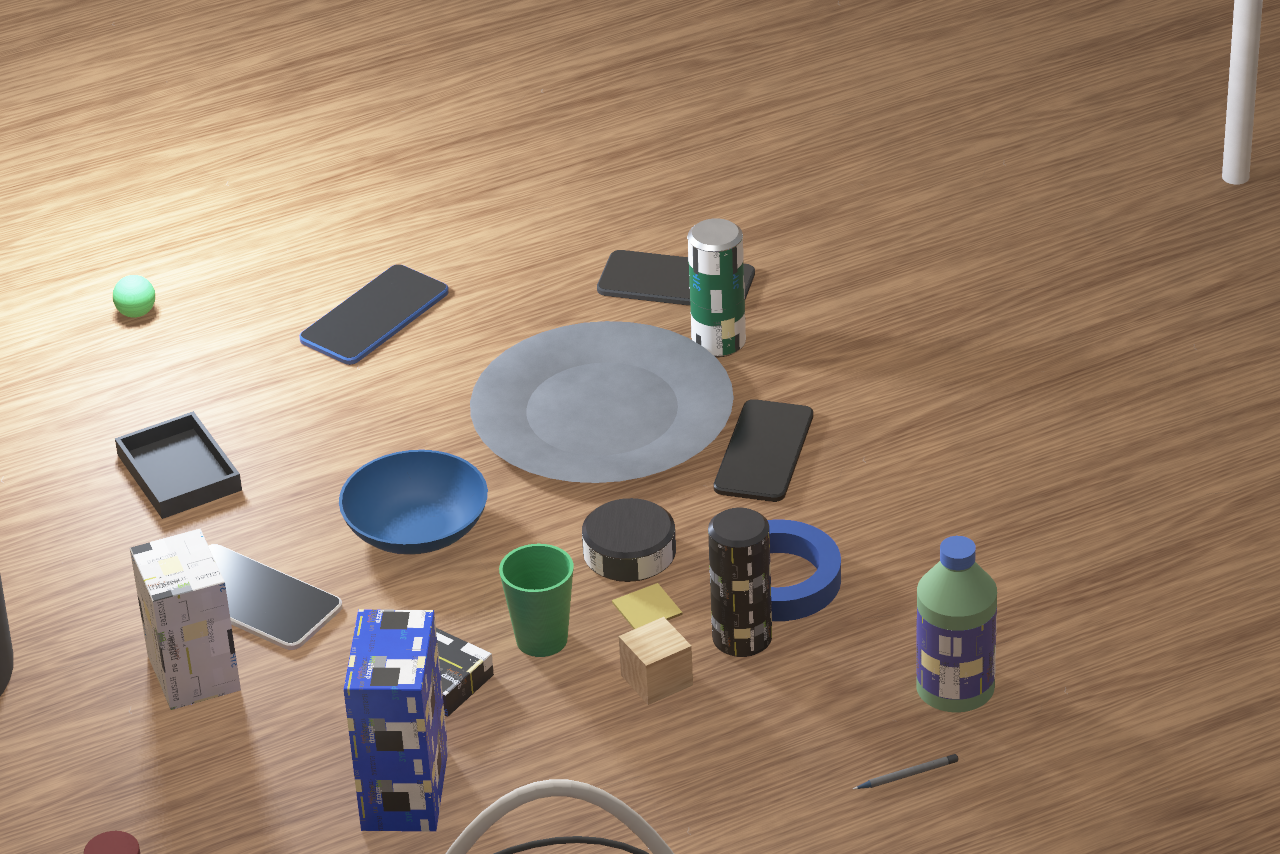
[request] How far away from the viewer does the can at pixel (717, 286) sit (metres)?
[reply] Relative to the camera, the can at pixel (717, 286) sits at a depth of 3.46 m.
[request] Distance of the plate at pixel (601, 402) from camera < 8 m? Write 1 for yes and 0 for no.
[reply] 1
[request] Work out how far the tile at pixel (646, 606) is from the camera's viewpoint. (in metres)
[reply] Looking through the camera, the tile at pixel (646, 606) is about 3.23 m away.
